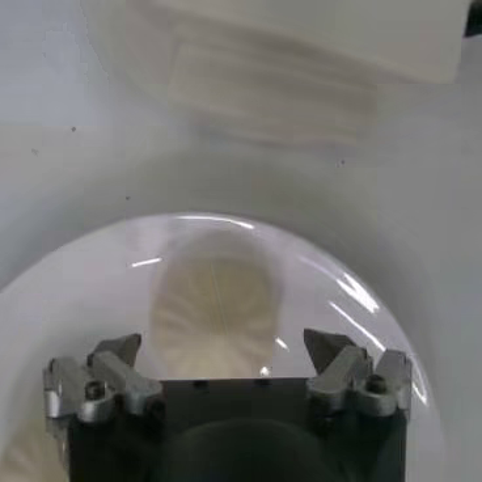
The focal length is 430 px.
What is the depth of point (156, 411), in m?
0.151
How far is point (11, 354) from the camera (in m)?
0.264
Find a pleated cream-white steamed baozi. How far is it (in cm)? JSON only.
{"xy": [215, 296], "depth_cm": 28.1}
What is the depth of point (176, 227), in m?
0.273
